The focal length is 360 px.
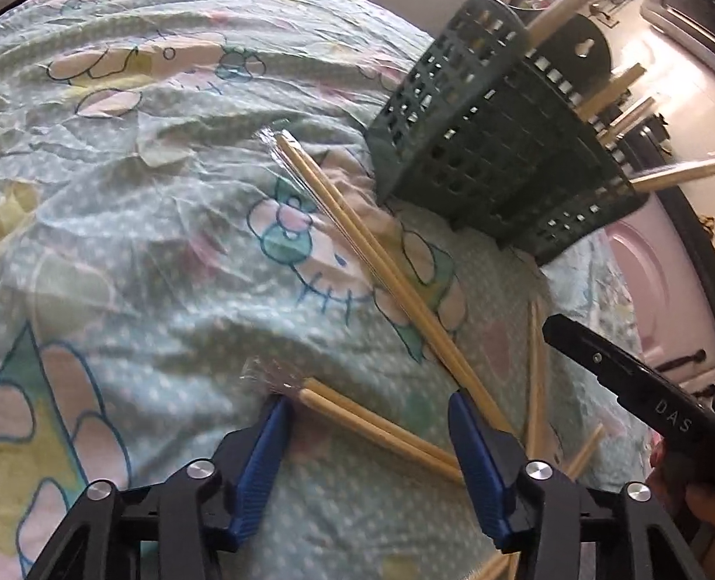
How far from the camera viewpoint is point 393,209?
0.20 meters

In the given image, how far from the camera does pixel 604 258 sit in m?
0.41

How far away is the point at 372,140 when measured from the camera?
0.684 ft

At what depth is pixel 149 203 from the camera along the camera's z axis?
115 millimetres

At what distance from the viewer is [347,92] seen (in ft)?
0.76

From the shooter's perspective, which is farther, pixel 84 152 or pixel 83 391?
pixel 84 152

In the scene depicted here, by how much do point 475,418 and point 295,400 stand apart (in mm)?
58

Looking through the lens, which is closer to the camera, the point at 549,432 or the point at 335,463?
the point at 335,463

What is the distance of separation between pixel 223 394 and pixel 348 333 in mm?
54

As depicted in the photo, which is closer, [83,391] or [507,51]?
[83,391]

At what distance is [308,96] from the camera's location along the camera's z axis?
0.20 meters

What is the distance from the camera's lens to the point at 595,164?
0.561ft

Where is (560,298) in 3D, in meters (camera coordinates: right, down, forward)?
(0.170, 0.005, 0.268)

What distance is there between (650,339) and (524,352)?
17.86 inches

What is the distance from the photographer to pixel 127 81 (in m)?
0.13

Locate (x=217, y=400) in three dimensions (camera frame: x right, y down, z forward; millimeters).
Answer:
(-43, 33, 100)

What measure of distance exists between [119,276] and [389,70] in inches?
10.94

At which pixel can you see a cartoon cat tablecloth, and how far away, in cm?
(89, 224), 9.9 cm
